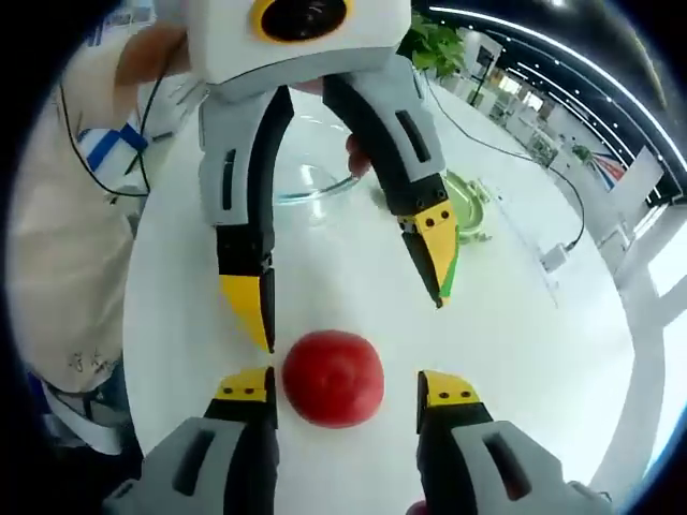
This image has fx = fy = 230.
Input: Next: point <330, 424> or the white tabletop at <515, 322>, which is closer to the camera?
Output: Point <330, 424>
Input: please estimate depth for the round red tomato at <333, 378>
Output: 4.8 in
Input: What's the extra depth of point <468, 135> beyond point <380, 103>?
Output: 18.1 in
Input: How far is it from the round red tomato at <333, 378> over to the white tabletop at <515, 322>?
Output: 9.5 in
